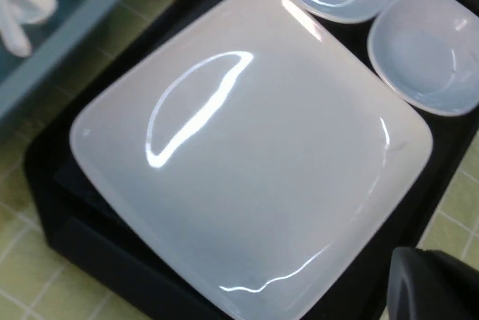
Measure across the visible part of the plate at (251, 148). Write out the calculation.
Real size: about 23.8 cm
Opposite edges: (147, 57), (360, 250)
Apparent size = sqrt((360 - 147)^2 + (250 - 57)^2) = 287 px
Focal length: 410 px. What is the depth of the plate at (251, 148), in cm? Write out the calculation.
Depth = focal length * real size / apparent size = 410 * 23.8 / 287 = 34.0 cm
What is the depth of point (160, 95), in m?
0.34
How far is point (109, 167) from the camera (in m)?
0.31
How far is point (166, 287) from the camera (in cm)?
29.6
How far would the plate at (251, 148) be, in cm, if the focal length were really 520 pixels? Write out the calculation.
Depth = focal length * real size / apparent size = 520 * 23.8 / 287 = 43.1 cm
